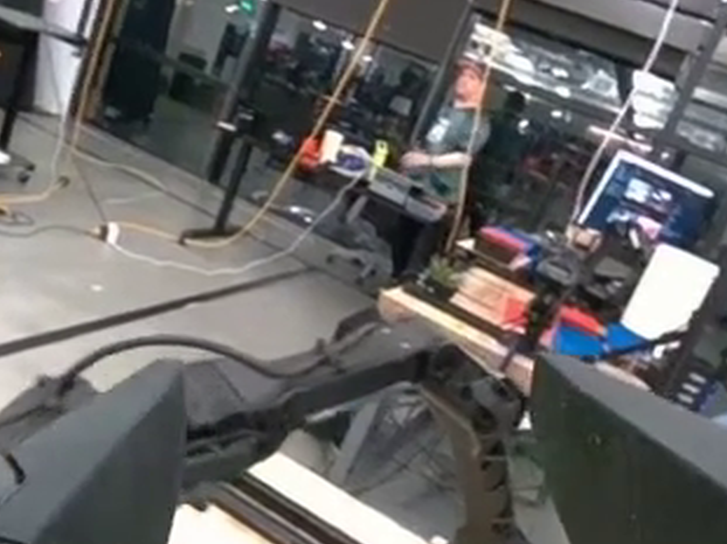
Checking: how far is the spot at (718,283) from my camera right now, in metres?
Around 2.194m.
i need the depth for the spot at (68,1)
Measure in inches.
About 185.6in from the camera.
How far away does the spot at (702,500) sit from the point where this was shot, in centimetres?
Estimated at 7.2cm.
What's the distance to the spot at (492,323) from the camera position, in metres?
I'd estimate 2.361m.
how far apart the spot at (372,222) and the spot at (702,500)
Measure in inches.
Roughly 190.6in.
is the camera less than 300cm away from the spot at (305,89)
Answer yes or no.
no
